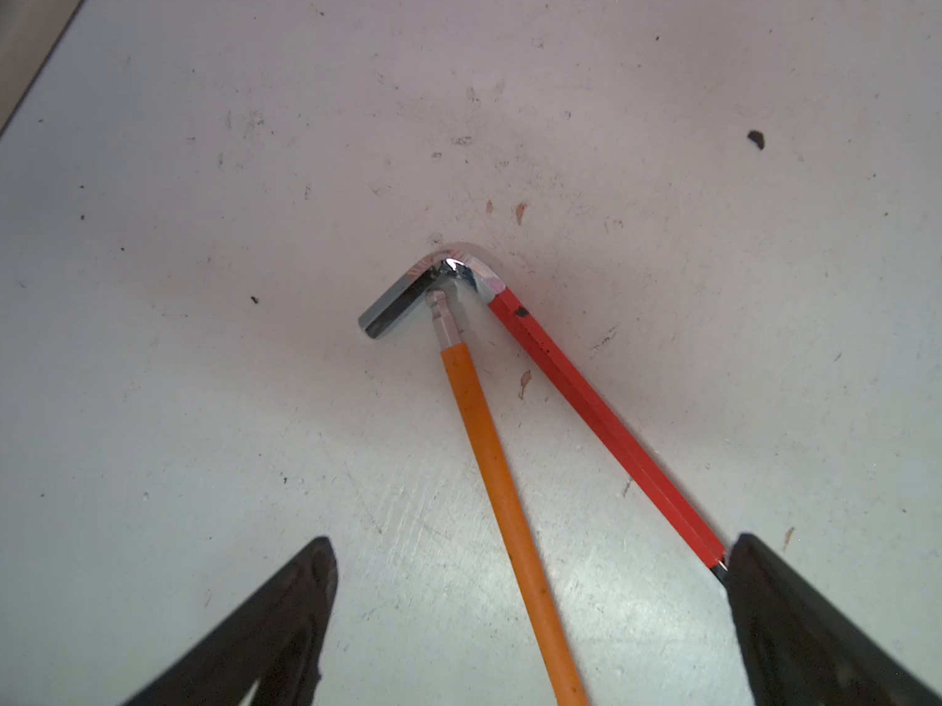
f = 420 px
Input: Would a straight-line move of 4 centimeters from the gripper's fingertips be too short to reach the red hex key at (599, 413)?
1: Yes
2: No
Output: 1
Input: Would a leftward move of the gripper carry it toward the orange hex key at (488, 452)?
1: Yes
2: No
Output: 1
